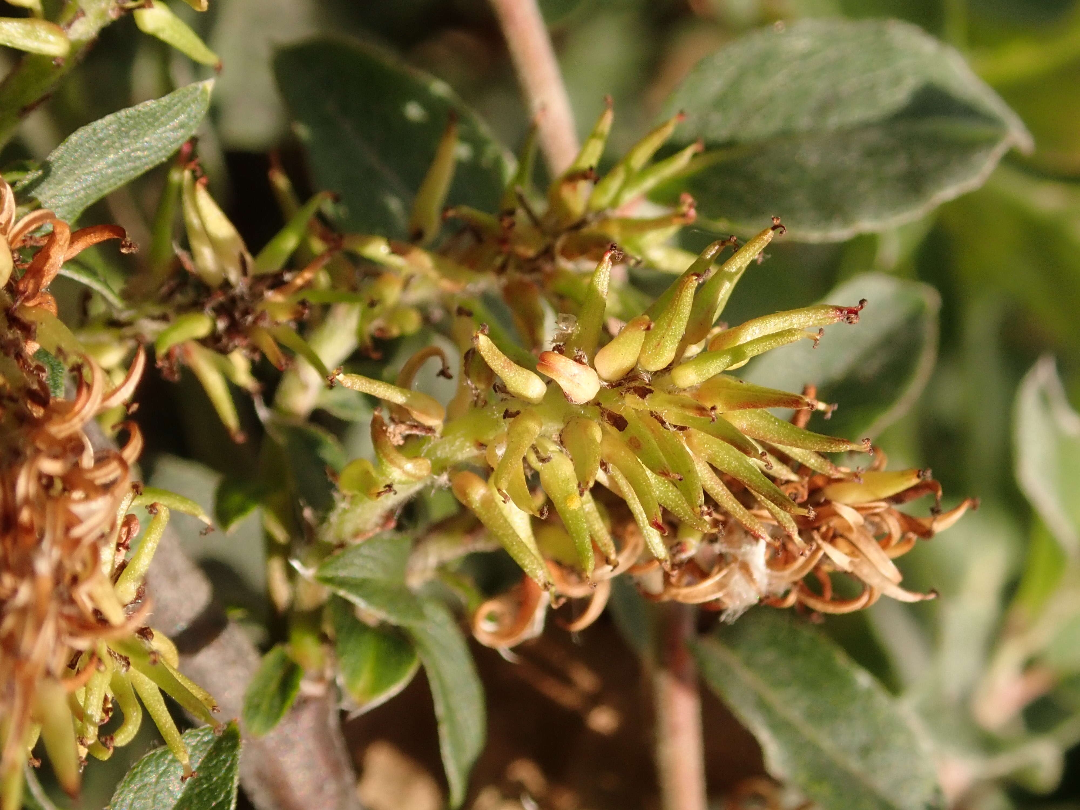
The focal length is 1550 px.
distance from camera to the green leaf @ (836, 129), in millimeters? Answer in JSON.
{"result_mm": 80}
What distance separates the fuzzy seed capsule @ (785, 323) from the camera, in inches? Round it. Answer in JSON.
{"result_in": 2}
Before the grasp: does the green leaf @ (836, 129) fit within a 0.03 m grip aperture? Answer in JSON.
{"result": true}
